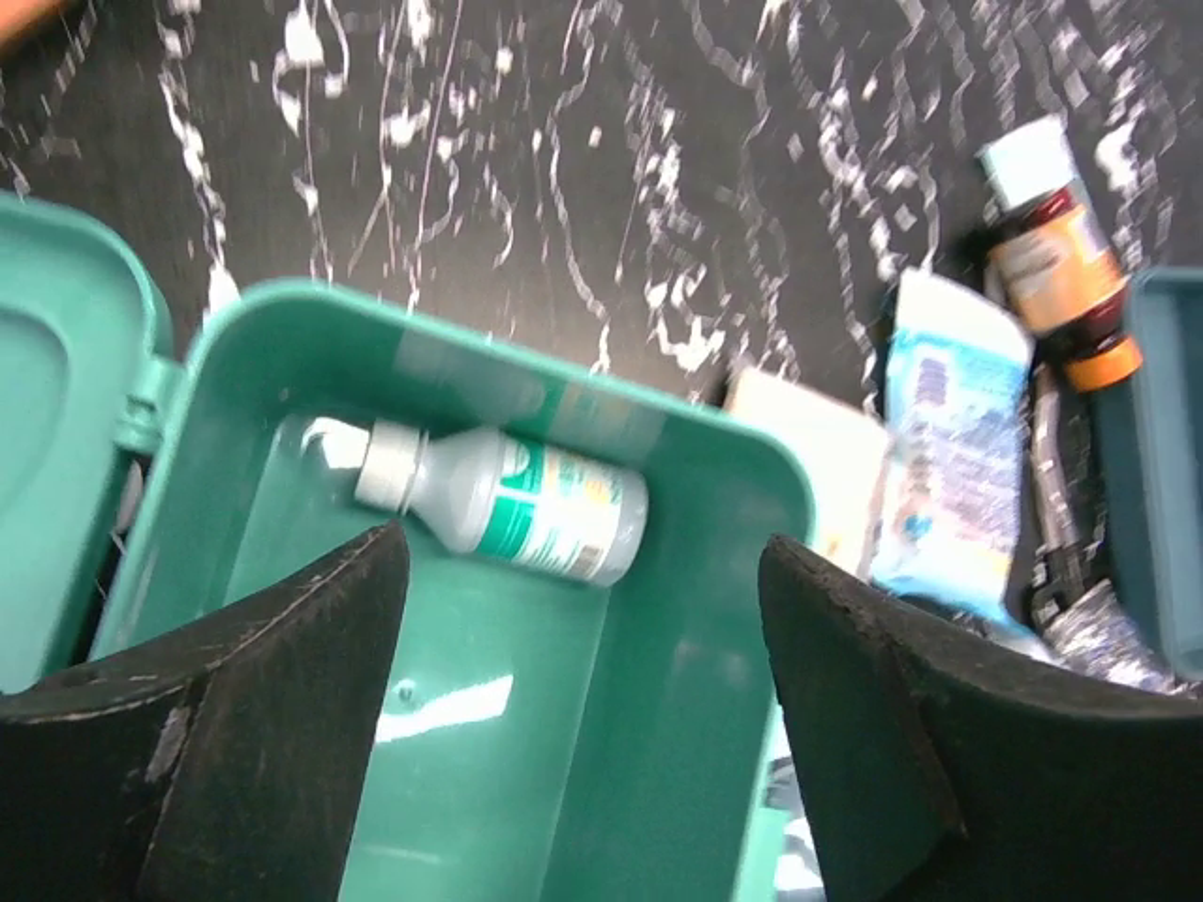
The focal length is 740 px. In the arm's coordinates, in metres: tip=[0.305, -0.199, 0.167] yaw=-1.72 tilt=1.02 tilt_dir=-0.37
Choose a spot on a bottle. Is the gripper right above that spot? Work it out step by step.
Bottle: at (523, 502)
Going straight down, the gripper lands at: (477, 545)
Gap right in the image ~ 0.014 m
Gap up in the image ~ 0.014 m
Image right, in the arm's axes = (cos(yaw), sin(yaw)) = (cos(-1.72), sin(-1.72)) = (-0.149, -0.989)
Image up, in the arm's axes = (-sin(yaw), cos(yaw)) = (0.989, -0.149)
Move = gap right * image right + gap up * image up = 0.014 * (-0.149, -0.989) + 0.014 * (0.989, -0.149) = (0.012, -0.016) m
New position = tip + move = (0.305, -0.199) + (0.012, -0.016) = (0.317, -0.215) m
Distance to move = sqrt(0.012**2 + (-0.016)**2) = 0.02000 m
Lined up (within 0.02 m)? 0.02000 >= 0.02, so no
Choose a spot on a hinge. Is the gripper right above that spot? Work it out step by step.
Hinge: at (164, 380)
Going straight down, the gripper lands at: (477, 545)
Gap right in the image ~ -0.084 m
Gap up in the image ~ 0.037 m
Image right, in the arm's axes = (cos(yaw), sin(yaw)) = (cos(-1.72), sin(-1.72)) = (-0.149, -0.989)
Image up, in the arm's axes = (-sin(yaw), cos(yaw)) = (0.989, -0.149)
Move = gap right * image right + gap up * image up = -0.084 * (-0.149, -0.989) + 0.037 * (0.989, -0.149) = (0.049, 0.078) m
New position = tip + move = (0.305, -0.199) + (0.049, 0.078) = (0.354, -0.121) m
Distance to move = sqrt(0.049**2 + 0.078**2) = 0.092 m
Lined up (within 0.02 m)? 0.092 >= 0.02, so no
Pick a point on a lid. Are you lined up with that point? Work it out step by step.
Lid: at (1029, 160)
Going straight down, the gripper lands at: (477, 545)
Gap right in the image ~ 0.300 m
Gap up in the image ~ 0.207 m
Image right, in the arm's axes = (cos(yaw), sin(yaw)) = (cos(-1.72), sin(-1.72)) = (-0.149, -0.989)
Image up, in the arm's axes = (-sin(yaw), cos(yaw)) = (0.989, -0.149)
Move = gap right * image right + gap up * image up = 0.300 * (-0.149, -0.989) + 0.207 * (0.989, -0.149) = (0.160, -0.328) m
New position = tip + move = (0.305, -0.199) + (0.160, -0.328) = (0.465, -0.527) m
Distance to move = sqrt(0.160**2 + (-0.328)**2) = 0.365 m
Lined up (within 0.02 m)? 0.365 >= 0.02, so no
